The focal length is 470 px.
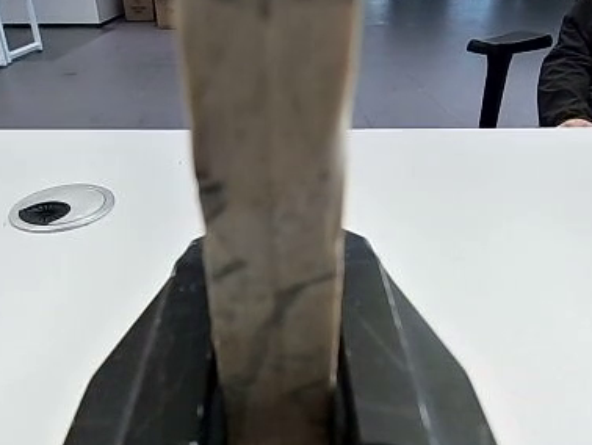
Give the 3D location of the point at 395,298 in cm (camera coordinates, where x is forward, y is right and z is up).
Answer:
(6.8, 1.4, -1.1)

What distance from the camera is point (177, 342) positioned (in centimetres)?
6.1

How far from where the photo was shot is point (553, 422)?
0.175 m

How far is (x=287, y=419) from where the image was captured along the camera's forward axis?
60 mm

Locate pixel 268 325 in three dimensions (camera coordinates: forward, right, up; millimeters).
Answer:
(55, -3, -12)

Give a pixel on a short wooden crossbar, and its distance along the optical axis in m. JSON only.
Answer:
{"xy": [267, 99], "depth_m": 0.048}

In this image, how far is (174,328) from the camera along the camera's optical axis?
2.47 inches

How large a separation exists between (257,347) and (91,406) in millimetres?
20

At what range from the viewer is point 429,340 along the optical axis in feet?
0.203

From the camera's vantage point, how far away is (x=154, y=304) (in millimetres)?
68

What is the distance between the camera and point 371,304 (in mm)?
66

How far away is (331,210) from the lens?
0.173ft
